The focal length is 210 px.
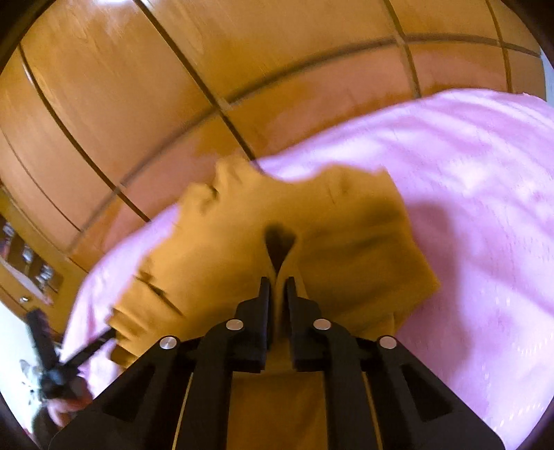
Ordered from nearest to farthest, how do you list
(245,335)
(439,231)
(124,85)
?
(245,335)
(439,231)
(124,85)

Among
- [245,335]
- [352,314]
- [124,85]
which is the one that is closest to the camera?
[245,335]

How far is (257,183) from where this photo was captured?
0.289 metres

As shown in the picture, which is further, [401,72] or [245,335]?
[401,72]

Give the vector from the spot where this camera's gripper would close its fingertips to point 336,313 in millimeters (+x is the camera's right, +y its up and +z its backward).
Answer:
(40, -20, -6)

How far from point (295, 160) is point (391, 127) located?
170 millimetres

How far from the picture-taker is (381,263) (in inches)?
5.40

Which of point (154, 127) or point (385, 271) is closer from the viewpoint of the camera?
point (385, 271)

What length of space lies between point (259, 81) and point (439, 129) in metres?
0.307

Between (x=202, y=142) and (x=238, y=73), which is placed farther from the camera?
(x=202, y=142)

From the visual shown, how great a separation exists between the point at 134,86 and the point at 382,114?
48.1 cm

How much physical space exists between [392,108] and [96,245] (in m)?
1.060

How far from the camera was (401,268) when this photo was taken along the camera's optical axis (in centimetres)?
12.8

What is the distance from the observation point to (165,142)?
38.2cm

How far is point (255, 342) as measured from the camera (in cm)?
7.4

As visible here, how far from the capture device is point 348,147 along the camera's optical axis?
0.943 ft

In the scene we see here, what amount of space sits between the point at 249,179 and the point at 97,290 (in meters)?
0.606

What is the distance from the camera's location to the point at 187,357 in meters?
0.066

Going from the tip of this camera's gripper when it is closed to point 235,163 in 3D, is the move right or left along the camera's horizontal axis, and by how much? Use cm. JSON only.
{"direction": "left", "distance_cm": 6.6}

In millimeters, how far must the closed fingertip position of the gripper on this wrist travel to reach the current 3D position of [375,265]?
71

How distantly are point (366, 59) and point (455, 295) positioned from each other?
0.384 m

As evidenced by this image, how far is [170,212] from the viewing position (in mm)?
479

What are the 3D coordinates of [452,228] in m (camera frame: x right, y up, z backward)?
(0.161, 0.002, -0.147)

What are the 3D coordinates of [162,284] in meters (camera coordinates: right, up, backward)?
(-0.155, -0.073, -0.256)

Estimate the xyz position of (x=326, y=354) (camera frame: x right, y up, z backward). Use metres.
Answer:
(0.018, -0.044, -0.065)

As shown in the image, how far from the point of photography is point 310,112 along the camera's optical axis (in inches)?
13.87

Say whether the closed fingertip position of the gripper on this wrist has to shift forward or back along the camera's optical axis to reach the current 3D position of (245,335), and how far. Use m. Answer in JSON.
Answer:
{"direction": "back", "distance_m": 0.053}
